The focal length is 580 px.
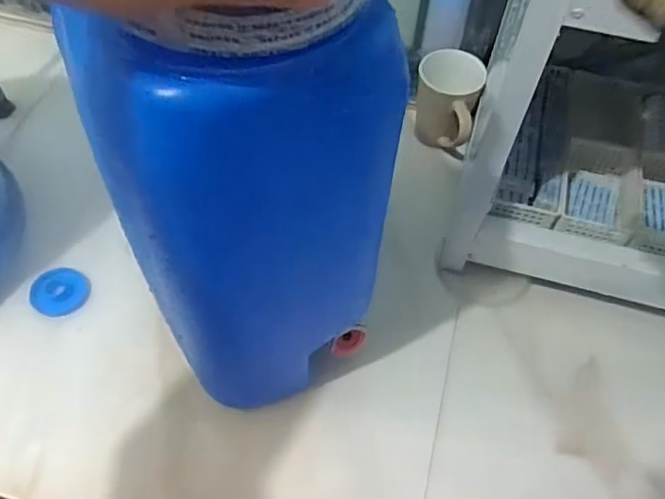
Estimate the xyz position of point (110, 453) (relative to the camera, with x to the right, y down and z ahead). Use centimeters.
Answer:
(-20.7, 19.0, 53.6)

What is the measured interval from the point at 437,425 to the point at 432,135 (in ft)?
1.226

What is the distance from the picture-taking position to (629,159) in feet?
2.158

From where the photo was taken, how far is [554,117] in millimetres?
672

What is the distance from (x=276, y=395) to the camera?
1.768 feet

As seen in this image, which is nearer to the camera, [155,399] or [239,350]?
[239,350]

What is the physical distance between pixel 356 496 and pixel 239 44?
16.34 inches

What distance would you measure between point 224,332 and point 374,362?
18.8cm

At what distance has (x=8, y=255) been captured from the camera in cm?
65.1

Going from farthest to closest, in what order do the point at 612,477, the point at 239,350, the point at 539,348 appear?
the point at 539,348 → the point at 612,477 → the point at 239,350

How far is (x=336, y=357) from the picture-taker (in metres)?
0.550

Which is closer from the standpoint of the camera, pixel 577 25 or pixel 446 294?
pixel 577 25

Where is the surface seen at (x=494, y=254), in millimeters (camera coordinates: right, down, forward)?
(168, 6, 609)

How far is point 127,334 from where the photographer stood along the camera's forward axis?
60.4 centimetres

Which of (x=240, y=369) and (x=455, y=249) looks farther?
(x=455, y=249)

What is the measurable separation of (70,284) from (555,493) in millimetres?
530

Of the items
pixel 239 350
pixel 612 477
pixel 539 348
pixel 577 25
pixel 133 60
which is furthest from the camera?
pixel 539 348

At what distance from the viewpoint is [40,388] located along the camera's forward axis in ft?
1.883

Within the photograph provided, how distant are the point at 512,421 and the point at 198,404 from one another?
0.306m

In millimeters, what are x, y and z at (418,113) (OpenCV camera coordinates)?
(110, -174, 754)

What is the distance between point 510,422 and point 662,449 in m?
0.137

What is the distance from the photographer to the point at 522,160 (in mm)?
647

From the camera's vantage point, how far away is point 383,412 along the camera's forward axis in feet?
1.846
